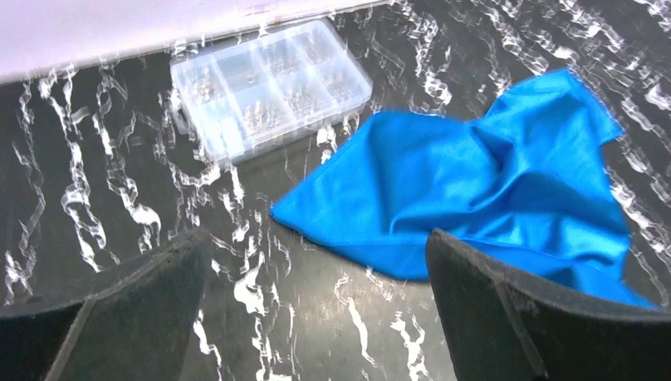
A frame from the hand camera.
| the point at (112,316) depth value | 3.1 inches. |
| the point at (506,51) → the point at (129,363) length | 23.2 inches. |
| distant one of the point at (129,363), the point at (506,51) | The point at (506,51). |
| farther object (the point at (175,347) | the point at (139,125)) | The point at (139,125). |
